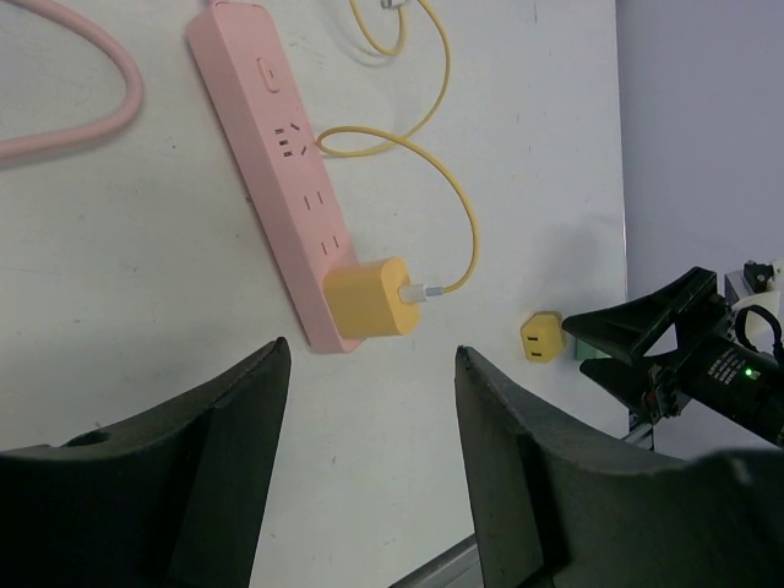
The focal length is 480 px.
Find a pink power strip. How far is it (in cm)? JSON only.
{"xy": [233, 37], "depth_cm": 24.4}
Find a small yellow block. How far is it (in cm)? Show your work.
Pixel: (363, 299)
Edges: (363, 263), (378, 335)
Apparent span = √((378 − 363)² + (335 − 263)²) = 74 px
True span ≈ 4.1 cm
Distance = focal length × true span / apparent span = 480 × 4.1 / 74 = 26.6 cm
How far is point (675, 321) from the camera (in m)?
0.400
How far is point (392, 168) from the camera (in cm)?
36.7
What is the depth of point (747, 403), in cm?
35.8
